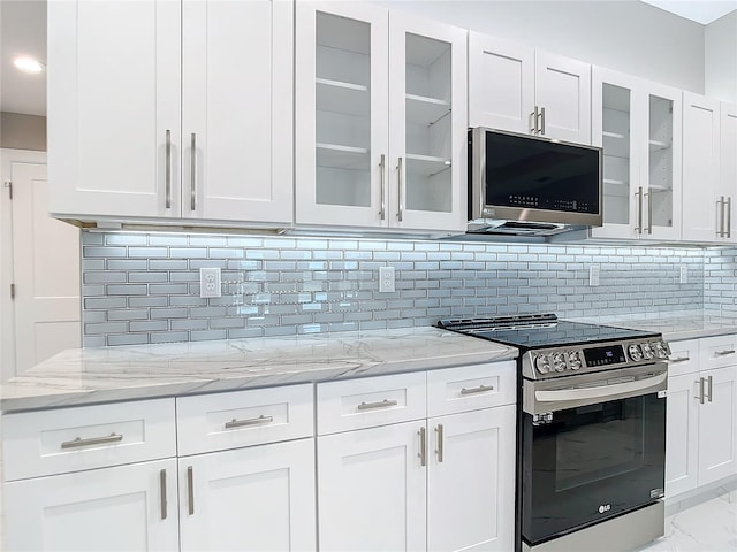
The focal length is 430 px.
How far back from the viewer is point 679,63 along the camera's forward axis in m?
3.14

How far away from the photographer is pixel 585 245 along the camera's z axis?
2.76 metres

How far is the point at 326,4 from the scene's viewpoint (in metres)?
1.73

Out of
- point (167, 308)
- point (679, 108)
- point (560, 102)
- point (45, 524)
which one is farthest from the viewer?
point (679, 108)

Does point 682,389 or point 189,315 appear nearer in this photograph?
point 189,315

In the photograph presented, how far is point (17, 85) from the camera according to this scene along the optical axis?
3166 millimetres

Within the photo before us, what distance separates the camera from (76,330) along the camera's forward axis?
3713 millimetres

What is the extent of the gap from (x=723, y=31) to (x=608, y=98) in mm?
1685

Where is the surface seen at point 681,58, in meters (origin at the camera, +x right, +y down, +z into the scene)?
(2.30, -1.60, 3.15)

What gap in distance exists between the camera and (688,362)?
2273 millimetres

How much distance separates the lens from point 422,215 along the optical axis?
6.23 ft

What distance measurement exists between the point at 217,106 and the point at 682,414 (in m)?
2.67

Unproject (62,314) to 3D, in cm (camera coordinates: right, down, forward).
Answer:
(-259, 33, 363)

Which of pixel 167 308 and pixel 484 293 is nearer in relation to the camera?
pixel 167 308

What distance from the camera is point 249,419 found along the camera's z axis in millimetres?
1342

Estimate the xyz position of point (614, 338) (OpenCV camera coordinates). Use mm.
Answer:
(1101, 281, 1918)

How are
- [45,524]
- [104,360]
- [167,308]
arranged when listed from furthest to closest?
[167,308]
[104,360]
[45,524]

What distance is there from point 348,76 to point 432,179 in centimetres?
59

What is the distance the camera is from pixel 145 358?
155cm

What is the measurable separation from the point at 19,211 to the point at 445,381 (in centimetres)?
381

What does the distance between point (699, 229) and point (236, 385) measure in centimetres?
292

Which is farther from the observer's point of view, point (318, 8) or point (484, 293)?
point (484, 293)

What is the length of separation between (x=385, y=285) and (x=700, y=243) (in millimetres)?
2145
